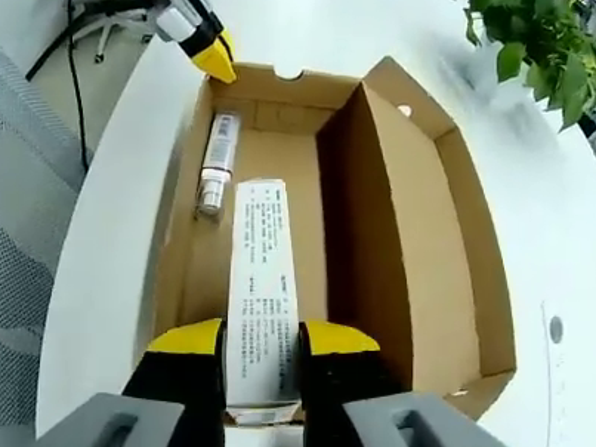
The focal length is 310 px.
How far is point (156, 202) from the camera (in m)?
0.29
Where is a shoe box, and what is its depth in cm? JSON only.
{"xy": [426, 236], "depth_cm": 22.8}
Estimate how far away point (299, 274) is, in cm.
26.5
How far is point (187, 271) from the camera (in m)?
0.25
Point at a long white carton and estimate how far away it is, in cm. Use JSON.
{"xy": [263, 292], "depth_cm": 11.6}
